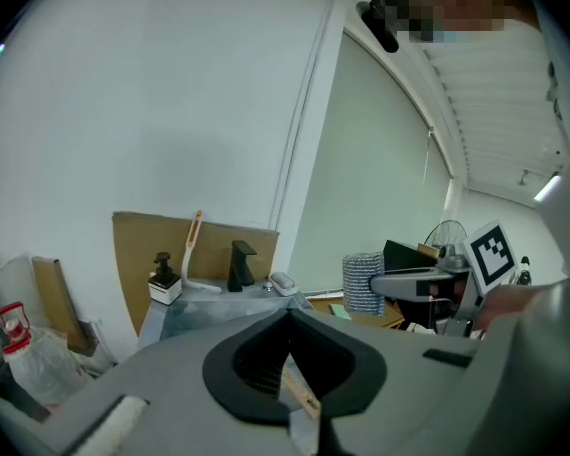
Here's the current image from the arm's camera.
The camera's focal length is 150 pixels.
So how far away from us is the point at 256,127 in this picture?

Depth: 0.493 meters.

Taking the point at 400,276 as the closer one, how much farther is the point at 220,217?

The point at 220,217 is 0.359 meters farther back.

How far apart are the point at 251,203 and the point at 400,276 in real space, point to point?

I get 0.505 meters.

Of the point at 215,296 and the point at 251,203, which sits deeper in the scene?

It's the point at 251,203.

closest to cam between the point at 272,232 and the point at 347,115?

Looks like the point at 272,232.

